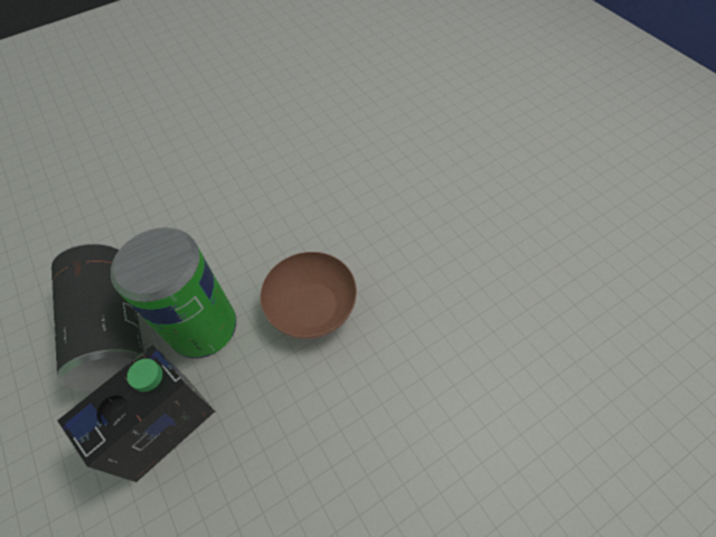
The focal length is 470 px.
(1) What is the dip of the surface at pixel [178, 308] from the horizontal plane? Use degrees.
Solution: ~90 degrees
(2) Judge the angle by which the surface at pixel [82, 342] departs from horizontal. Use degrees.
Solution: ~0 degrees
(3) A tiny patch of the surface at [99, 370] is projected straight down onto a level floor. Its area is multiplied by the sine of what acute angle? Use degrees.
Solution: ~0 degrees
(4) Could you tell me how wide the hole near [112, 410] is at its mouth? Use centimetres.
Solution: ~2.2 cm
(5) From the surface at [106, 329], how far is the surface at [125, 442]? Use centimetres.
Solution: ~10.1 cm
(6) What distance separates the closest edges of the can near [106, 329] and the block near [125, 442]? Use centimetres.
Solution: ~2.4 cm
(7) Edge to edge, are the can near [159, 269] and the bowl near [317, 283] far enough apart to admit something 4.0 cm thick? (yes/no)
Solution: No
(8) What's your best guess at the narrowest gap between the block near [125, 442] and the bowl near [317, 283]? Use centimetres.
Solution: ~8.3 cm
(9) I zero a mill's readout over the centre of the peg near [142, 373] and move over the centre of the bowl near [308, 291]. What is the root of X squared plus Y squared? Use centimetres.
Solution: ~14.5 cm
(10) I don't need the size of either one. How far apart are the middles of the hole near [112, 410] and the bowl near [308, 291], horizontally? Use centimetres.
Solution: ~17.6 cm
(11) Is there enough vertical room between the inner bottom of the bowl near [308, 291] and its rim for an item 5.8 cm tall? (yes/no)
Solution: No
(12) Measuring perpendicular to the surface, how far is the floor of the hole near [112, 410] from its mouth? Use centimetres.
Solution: ~0.7 cm
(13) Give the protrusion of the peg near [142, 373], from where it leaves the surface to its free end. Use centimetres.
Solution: ~0.8 cm
